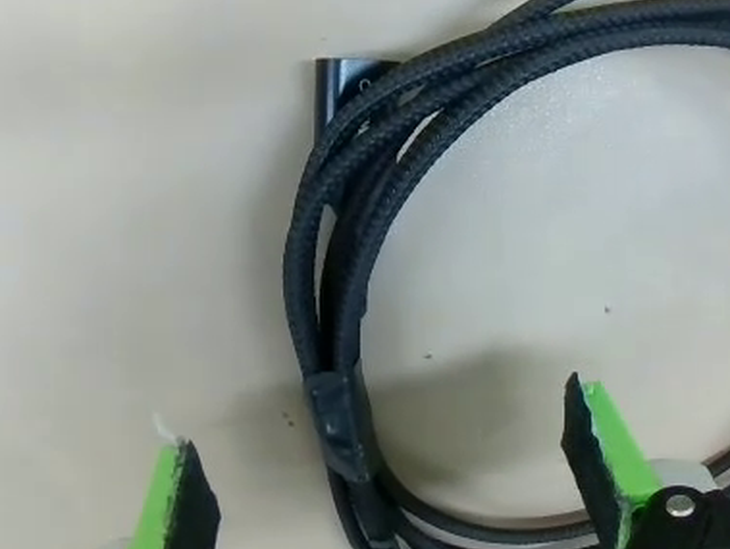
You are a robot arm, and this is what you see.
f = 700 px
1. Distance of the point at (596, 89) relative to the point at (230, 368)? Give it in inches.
4.1 inches
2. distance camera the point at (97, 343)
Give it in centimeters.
15.5 centimeters
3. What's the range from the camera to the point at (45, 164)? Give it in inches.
5.6 inches
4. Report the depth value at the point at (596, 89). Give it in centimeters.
14.6 centimeters
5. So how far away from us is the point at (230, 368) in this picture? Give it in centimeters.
15.9 centimeters
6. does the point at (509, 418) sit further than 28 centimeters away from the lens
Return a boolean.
false
